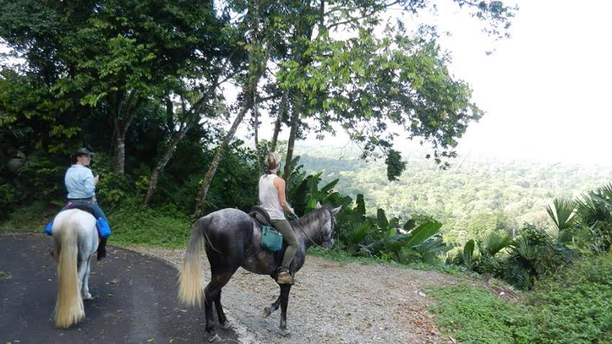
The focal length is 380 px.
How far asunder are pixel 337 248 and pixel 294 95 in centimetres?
436

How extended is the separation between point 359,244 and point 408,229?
328 cm

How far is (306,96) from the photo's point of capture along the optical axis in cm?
993

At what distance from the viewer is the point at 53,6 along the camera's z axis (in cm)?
1027

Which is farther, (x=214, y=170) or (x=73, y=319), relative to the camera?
(x=214, y=170)

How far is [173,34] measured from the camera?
9.70 metres

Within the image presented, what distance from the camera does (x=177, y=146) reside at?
1300cm

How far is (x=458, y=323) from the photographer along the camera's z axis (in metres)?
6.07

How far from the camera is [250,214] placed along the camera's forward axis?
4637 millimetres

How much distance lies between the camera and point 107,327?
441 centimetres

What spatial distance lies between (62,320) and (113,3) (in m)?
8.04

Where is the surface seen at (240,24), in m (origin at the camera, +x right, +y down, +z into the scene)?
(-1.73, -3.91, 10.11)

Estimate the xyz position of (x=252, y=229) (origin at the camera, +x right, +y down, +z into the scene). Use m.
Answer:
(-0.62, 0.66, 4.39)

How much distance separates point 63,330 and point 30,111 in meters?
8.10

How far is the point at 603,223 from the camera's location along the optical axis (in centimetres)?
899

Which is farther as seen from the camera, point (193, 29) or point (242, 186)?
point (242, 186)

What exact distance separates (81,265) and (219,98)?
902 centimetres

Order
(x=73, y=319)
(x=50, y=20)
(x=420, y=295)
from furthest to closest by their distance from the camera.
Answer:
(x=50, y=20) → (x=420, y=295) → (x=73, y=319)

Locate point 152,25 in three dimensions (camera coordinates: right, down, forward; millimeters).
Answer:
(-3791, -3622, 9445)

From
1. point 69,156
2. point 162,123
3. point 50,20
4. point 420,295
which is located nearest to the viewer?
point 420,295

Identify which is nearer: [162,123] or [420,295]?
[420,295]

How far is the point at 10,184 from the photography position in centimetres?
1116

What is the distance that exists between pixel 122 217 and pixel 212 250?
769 cm
